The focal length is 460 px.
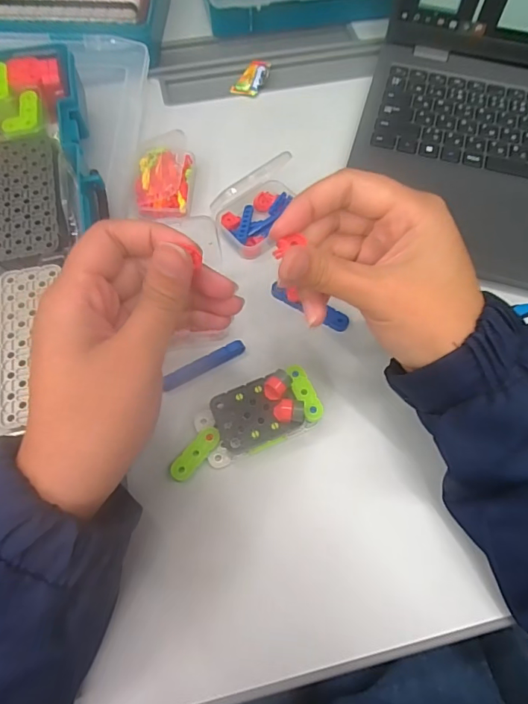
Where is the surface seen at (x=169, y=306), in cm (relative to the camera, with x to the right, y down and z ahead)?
(-4.0, -1.9, 19.5)

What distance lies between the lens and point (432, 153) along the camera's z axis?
1.234 feet

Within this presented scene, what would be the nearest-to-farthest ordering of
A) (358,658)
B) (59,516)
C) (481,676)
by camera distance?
(59,516)
(358,658)
(481,676)

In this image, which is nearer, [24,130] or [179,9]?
[24,130]

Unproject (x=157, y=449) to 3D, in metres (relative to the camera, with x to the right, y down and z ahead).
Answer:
(-0.067, 0.061, 0.288)

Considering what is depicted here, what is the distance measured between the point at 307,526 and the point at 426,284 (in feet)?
0.520

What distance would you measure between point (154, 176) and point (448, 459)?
29.5cm

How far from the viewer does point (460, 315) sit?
206 millimetres

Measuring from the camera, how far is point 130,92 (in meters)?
0.392

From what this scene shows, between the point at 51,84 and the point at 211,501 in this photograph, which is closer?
the point at 211,501

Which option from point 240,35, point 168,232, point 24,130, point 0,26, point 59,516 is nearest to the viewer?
point 59,516

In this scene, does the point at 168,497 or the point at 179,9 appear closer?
the point at 168,497

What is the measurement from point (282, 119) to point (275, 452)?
0.976ft

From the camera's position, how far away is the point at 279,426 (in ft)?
0.890

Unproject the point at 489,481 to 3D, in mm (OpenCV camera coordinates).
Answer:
(110, 63, 223)

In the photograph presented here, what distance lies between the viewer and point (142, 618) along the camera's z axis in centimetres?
25.2

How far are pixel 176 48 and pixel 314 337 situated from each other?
1.132 feet

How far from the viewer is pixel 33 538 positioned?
170 millimetres

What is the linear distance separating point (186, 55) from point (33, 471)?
439mm

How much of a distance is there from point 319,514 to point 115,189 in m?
0.284

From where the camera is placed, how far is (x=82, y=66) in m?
0.399

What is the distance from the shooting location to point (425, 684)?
36.6cm

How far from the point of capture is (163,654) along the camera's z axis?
246 millimetres
